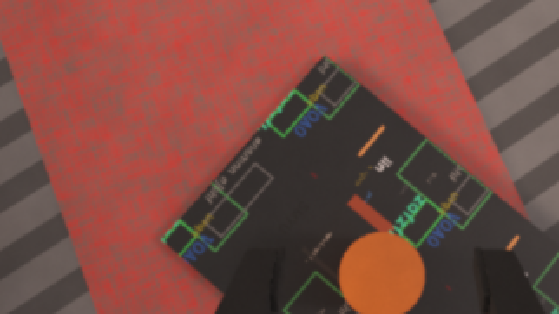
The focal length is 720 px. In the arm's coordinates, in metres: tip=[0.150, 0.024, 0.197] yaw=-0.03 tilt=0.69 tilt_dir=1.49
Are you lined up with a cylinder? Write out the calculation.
Cylinder: pixel (382, 276)
Spot straight below the gripper: (360, 265)
Offset right in the image ≈ 0.011 m
Offset up in the image ≈ -0.005 m
Image right, in the arm's axes = (cos(yaw), sin(yaw)) = (cos(-0.03), sin(-0.03)) = (1.000, -0.030)
Image up, in the arm's axes = (-sin(yaw), cos(yaw)) = (0.030, 1.000)
Move = offset right * image right + offset up * image up = 0.011 * (1.000, -0.030) + (-0.005) * (0.030, 1.000) = (0.011, -0.005) m
New position = tip + move = (0.150, 0.024) + (0.011, -0.005) = (0.161, 0.019) m
Distance to move = sqrt(0.011^2 + (-0.005)^2) = 0.012 m
Lined up (within 0.02 m)? 0.012 < 0.02, so yes
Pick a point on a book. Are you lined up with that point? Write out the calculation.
Book: pixel (344, 193)
Spot straight below the gripper: (360, 265)
Offset right in the image ≈ -0.008 m
Offset up in the image ≈ 0.044 m
Image right, in the arm's axes = (cos(yaw), sin(yaw)) = (cos(-0.03), sin(-0.03)) = (1.000, -0.030)
Image up, in the arm's axes = (-sin(yaw), cos(yaw)) = (0.030, 1.000)
Move = offset right * image right + offset up * image up = -0.008 * (1.000, -0.030) + 0.044 * (0.030, 1.000) = (-0.007, 0.044) m
New position = tip + move = (0.150, 0.024) + (-0.007, 0.044) = (0.143, 0.068) m
Distance to move = sqrt((-0.007)^2 + 0.044^2) = 0.045 m
Lined up (within 0.02 m)? 0.045 >= 0.02, so no
